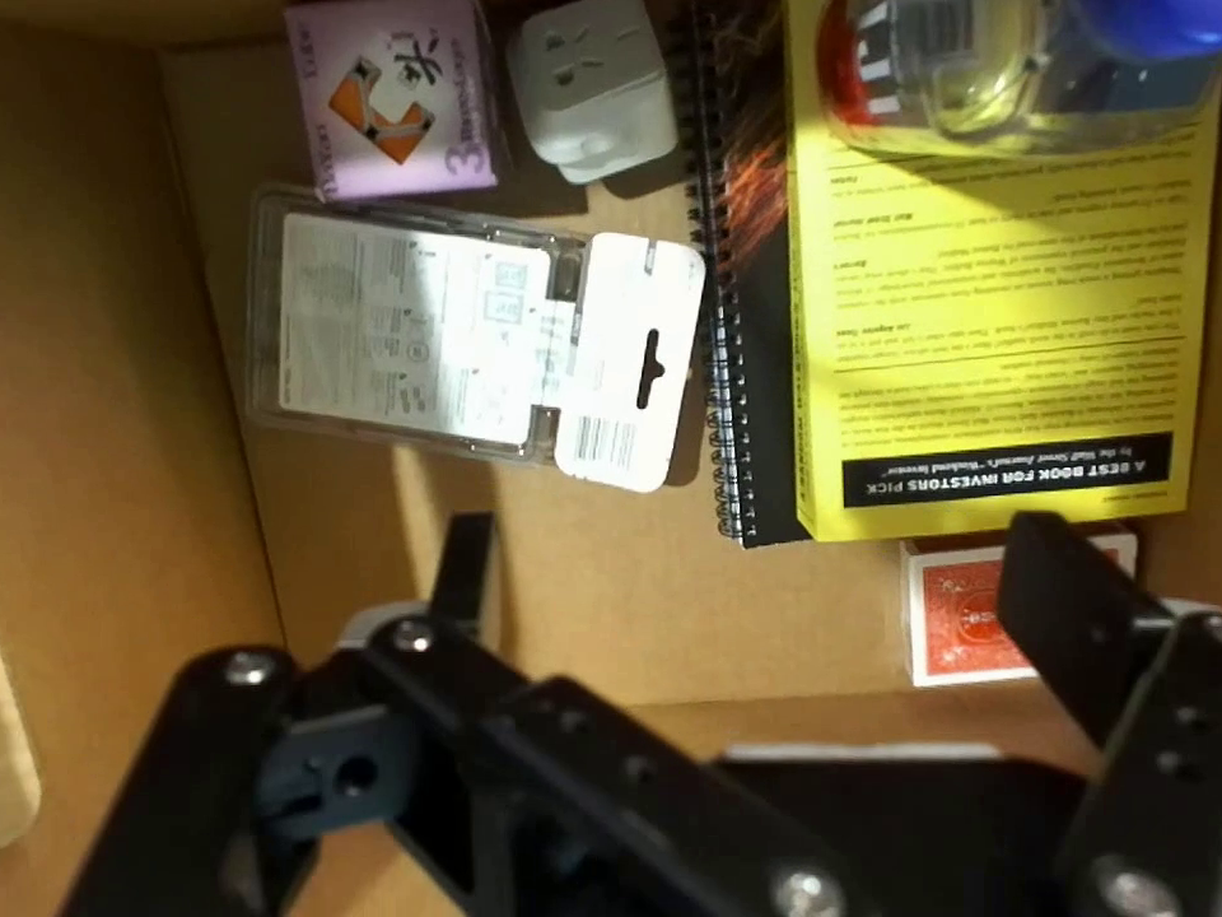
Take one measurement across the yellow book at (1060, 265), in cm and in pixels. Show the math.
Real size ≈ 14.3 cm
Opposite edges: (792, 271), (1206, 263)
Apparent size = √((1206 − 792)² + (271 − 263)²) = 414 px
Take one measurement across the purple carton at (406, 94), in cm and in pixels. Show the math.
Real size ≈ 6.1 cm
Opposite edges: (302, 103), (488, 87)
Apparent size = √((488 − 302)² + (103 − 87)²) = 187 px
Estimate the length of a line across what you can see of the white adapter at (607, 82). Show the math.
Real size ≈ 5.0 cm
Opposite edges: (519, 112), (664, 64)
Apparent size = √((664 − 519)² + (112 − 64)²) = 153 px
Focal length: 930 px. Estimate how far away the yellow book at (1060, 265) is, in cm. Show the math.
Depth = focal length × real size ÷ apparent size = 930 × 14.3 ÷ 414 = 32.1 cm
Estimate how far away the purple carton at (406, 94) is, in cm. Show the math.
Depth = focal length × real size ÷ apparent size = 930 × 6.1 ÷ 187 = 30.3 cm
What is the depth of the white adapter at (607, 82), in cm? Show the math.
Depth = focal length × real size ÷ apparent size = 930 × 5.0 ÷ 153 = 30.4 cm
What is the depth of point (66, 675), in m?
0.282
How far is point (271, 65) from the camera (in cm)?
35.5
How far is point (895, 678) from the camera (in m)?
0.435
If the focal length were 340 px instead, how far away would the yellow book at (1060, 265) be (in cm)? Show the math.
Depth = focal length × real size ÷ apparent size = 340 × 14.3 ÷ 414 = 11.7 cm
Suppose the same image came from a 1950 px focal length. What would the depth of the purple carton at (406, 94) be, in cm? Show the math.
Depth = focal length × real size ÷ apparent size = 1950 × 6.1 ÷ 187 = 63.6 cm
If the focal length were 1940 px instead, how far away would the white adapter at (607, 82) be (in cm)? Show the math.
Depth = focal length × real size ÷ apparent size = 1940 × 5.0 ÷ 153 = 63.4 cm
